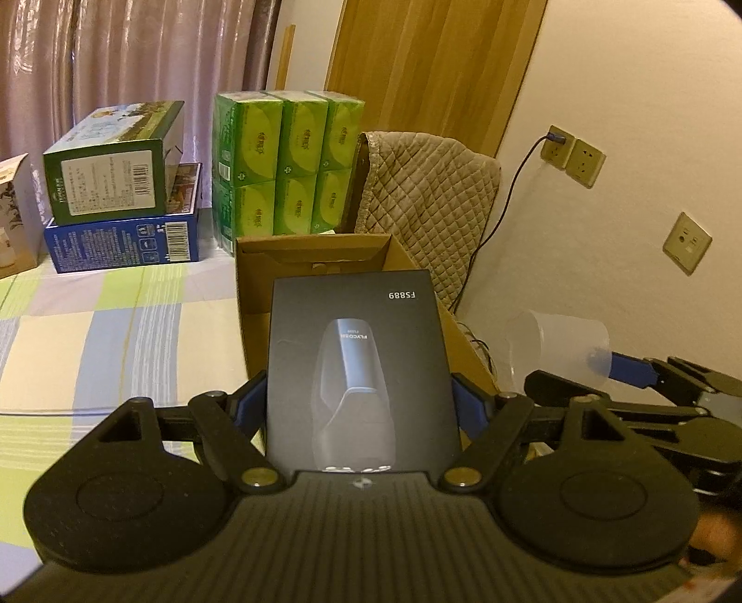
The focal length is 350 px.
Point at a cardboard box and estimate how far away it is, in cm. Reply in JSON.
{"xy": [114, 166], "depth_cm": 37.3}
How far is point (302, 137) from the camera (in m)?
0.509
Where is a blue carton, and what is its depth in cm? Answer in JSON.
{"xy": [163, 239], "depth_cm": 48.1}
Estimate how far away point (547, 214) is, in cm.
74.1
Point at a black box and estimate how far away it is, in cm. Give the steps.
Pixel: (359, 380)
Endpoints: (267, 372), (449, 375)
Size in the image = sqrt((449 - 267)^2 + (375 - 372)^2) = 182 px
True size: about 7.5 cm
Distance = focal length * true size / size in the image = 350 * 7.5 / 182 = 14.4 cm
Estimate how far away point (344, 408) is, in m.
0.128
